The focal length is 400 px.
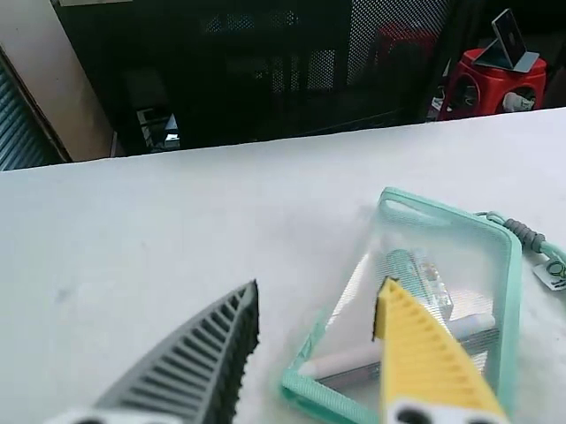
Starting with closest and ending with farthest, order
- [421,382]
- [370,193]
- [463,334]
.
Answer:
[421,382] < [463,334] < [370,193]

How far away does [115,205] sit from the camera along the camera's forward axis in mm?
423

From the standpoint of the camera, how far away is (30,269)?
14.19 inches

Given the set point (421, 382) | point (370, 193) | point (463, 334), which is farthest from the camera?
point (370, 193)

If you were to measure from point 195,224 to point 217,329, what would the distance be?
0.30 metres

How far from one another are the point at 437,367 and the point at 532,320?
10.02 inches

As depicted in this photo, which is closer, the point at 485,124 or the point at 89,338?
the point at 89,338

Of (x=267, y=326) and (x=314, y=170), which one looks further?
(x=314, y=170)

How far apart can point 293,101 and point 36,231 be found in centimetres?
43.4

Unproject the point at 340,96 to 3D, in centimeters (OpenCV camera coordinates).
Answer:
(9.5, -19.9, 67.4)

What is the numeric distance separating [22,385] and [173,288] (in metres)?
0.12

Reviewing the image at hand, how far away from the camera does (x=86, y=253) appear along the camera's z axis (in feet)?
1.22

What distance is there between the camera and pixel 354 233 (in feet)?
1.22

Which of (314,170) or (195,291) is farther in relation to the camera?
(314,170)

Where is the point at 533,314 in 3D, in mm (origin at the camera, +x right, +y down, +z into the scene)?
(188, 76, 300)

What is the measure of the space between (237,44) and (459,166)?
0.36 metres

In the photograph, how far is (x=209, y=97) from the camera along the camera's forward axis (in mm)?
650

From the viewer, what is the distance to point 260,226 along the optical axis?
0.39 metres

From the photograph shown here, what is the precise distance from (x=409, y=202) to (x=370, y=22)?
342mm

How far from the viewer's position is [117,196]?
0.43 meters

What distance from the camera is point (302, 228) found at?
38.1 centimetres

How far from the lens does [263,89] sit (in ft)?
2.15

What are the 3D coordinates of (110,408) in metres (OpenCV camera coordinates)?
(-0.034, 0.038, 0.079)
